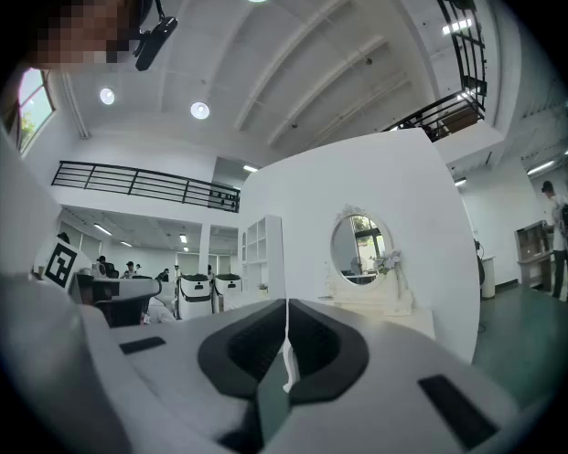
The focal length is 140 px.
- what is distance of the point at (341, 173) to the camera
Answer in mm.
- 1224 mm
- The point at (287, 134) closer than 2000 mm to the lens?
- nope
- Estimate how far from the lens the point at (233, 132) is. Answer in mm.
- 4578 mm
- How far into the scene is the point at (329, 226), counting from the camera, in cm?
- 126.1 cm
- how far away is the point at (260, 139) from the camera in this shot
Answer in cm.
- 491.6 cm
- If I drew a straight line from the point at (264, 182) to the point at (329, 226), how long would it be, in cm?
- 185.9 cm
